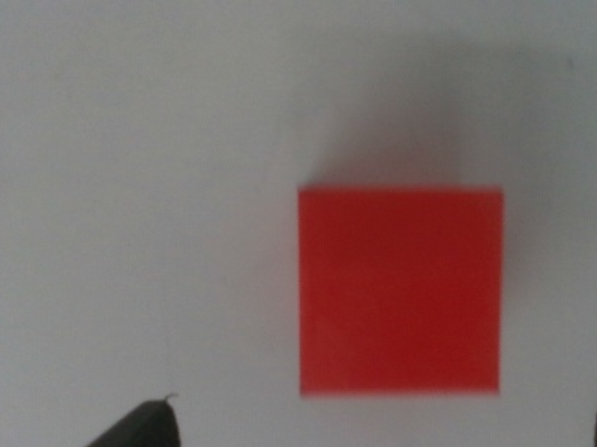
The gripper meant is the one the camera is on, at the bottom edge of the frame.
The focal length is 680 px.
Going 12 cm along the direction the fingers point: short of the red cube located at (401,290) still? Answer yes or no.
no
